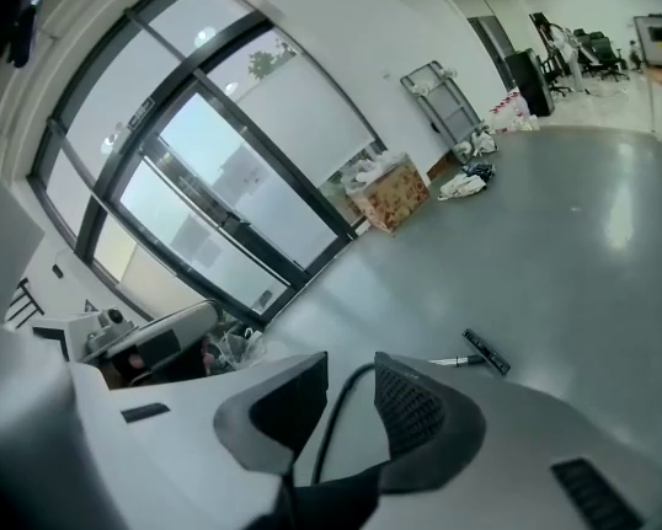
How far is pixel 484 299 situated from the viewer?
71.5 cm

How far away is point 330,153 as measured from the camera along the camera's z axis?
5.655 ft

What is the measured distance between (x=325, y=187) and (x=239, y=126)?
1043 mm

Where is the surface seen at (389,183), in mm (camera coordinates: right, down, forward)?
(500, -712, 1494)

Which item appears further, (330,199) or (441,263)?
(330,199)

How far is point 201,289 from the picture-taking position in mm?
1843

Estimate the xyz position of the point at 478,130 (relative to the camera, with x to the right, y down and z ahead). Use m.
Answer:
(1.548, -1.462, 1.379)

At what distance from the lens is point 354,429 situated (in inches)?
29.31

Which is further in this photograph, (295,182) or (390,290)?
(295,182)

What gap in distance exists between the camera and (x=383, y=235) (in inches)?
68.54

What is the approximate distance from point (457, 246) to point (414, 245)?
351mm

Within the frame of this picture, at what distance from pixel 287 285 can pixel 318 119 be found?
177.3 centimetres

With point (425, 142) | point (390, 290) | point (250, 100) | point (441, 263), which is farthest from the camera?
point (425, 142)

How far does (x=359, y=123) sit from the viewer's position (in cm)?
165.5

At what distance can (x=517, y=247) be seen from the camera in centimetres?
70.7

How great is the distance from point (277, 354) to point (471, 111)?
3.263 m

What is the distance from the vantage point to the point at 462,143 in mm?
1386

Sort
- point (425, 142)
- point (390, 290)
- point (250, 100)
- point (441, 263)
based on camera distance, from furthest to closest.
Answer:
point (425, 142), point (250, 100), point (390, 290), point (441, 263)

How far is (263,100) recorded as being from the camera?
138.9 cm

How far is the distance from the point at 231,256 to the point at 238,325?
0.908m

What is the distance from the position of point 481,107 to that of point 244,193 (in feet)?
9.631

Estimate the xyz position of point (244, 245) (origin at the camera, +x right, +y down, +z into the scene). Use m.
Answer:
(-0.878, -0.195, 1.817)

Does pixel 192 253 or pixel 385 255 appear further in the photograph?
pixel 192 253
